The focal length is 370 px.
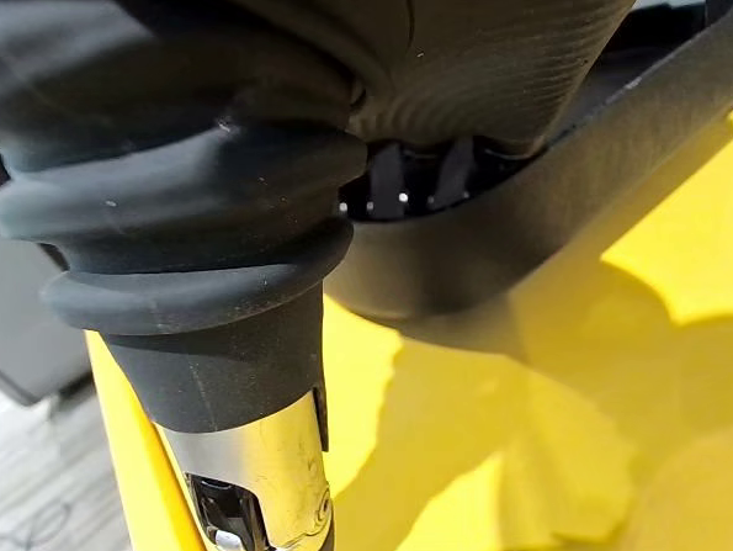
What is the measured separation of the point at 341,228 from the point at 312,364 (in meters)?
0.025

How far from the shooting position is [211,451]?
0.065 meters

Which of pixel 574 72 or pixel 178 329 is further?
pixel 574 72

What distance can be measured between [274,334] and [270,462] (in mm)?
26

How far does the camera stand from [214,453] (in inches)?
2.57

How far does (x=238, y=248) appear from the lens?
54 mm

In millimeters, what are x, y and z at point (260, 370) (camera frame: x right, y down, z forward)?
(-17, 16, 60)

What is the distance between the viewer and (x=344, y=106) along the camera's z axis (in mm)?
64

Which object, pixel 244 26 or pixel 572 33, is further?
pixel 572 33

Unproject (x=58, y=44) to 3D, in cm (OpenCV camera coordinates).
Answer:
(-3.3, -2.4, 4.0)

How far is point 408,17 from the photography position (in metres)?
0.058

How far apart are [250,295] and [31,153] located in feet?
0.107

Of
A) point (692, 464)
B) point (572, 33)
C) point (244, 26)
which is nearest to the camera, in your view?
point (244, 26)

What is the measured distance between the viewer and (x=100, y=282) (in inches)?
2.12

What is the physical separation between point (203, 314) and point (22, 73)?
0.033 m

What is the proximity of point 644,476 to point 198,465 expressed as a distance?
0.496ft

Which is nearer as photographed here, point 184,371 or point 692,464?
point 184,371

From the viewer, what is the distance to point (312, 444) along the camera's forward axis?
0.072 meters

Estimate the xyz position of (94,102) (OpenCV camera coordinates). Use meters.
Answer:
(-0.032, -0.020, 0.044)

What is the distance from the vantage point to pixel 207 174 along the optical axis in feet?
0.153

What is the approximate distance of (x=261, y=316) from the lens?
5.7cm

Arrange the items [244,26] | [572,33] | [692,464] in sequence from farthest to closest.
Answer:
[692,464]
[572,33]
[244,26]
